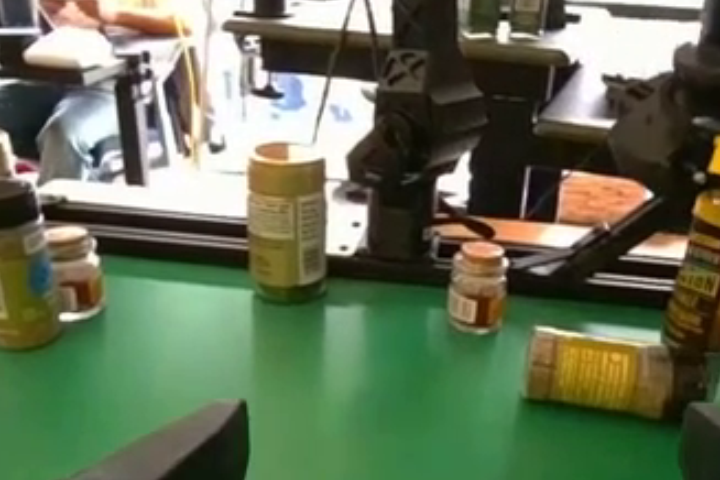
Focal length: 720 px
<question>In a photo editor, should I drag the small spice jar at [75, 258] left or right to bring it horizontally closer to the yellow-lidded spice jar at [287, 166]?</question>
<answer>right</answer>
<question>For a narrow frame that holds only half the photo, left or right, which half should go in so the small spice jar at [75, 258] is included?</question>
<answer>left</answer>
